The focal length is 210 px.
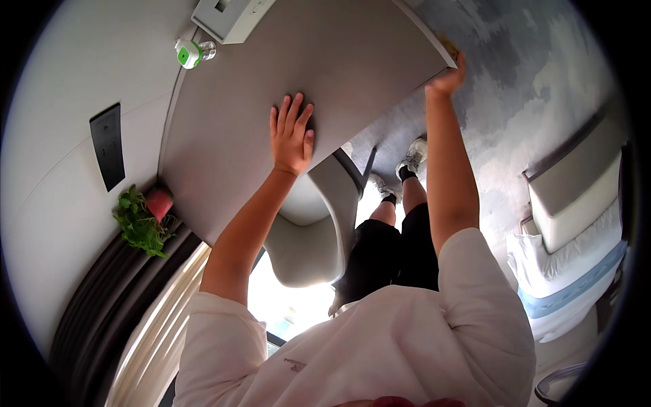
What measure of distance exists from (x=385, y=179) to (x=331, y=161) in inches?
26.54

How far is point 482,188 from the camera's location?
1045mm

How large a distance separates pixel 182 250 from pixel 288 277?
609 mm

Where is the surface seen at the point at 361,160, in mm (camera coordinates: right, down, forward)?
(271, -201, 1219)

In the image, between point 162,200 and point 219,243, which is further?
point 162,200

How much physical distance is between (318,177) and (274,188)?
25.9 cm

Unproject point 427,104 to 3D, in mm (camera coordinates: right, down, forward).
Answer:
(221, -179, 347)

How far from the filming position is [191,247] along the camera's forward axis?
1042 millimetres

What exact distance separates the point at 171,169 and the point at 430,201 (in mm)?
905

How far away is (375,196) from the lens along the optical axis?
121.4 centimetres

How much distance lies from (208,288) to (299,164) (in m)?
0.299

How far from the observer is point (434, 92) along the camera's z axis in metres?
0.315

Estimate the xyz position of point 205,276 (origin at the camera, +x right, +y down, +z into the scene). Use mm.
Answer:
(-184, 137, 294)

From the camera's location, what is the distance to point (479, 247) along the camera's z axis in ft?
0.742

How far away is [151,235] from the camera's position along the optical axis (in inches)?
25.20

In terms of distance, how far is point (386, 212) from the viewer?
1.011m

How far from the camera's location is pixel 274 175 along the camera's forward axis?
1.427 feet

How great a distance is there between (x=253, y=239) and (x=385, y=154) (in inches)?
39.91

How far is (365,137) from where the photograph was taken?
115.1 cm
